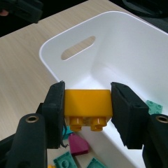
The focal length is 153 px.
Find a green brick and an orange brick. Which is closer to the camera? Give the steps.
Green brick: at (153, 106), depth ≈ 29.7 cm
Orange brick: at (87, 104), depth ≈ 9.3 cm
Compare the depths: 9.3 < 29.7
Answer: orange brick
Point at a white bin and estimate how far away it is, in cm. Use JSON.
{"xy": [66, 45], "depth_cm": 26.8}
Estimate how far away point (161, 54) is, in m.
0.259
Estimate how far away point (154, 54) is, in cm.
26.9
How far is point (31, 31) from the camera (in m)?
0.493
